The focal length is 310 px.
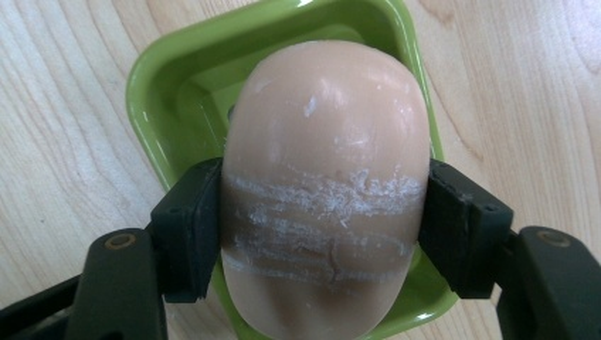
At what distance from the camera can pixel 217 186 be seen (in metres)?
0.09

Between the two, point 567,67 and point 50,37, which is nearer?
point 50,37

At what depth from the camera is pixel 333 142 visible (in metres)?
0.07

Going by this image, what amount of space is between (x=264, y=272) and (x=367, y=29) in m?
0.08

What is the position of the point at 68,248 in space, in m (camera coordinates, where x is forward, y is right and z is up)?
(0.137, -0.103, -0.035)

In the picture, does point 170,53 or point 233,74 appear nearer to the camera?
point 170,53

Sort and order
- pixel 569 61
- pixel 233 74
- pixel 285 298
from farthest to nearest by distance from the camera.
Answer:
pixel 569 61 → pixel 233 74 → pixel 285 298

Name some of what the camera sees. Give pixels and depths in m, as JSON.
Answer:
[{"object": "peach-coloured soap bar", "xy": [326, 186], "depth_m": 0.073}, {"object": "green dish", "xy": [192, 64], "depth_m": 0.099}]

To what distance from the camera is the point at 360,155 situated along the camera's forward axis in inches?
2.84

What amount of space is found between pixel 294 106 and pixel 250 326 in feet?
0.24

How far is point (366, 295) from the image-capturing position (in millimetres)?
82

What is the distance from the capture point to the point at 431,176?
0.09m

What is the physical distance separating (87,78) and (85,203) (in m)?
0.05

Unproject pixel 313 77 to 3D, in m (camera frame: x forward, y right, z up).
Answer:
(0.073, 0.003, 0.022)

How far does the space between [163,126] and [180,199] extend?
4.0 centimetres

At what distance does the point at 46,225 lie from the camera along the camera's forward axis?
13.4 centimetres

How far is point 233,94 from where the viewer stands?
0.12 m

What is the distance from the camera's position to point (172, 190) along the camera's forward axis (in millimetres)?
74
